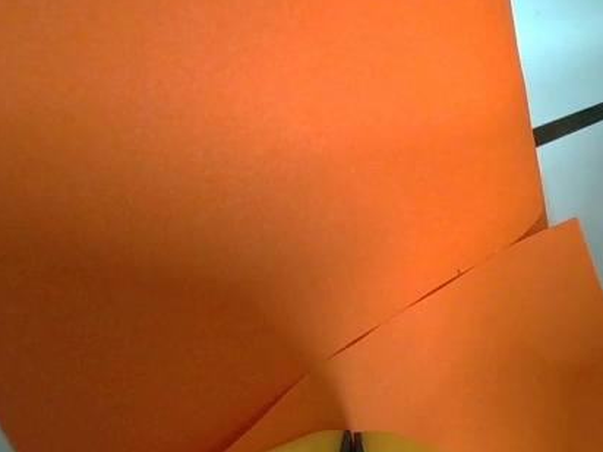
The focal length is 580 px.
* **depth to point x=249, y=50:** 7.7cm.
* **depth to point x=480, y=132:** 10.4cm.
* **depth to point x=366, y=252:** 9.2cm.
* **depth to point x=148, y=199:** 7.2cm.
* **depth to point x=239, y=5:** 7.6cm.
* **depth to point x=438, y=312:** 10.2cm.
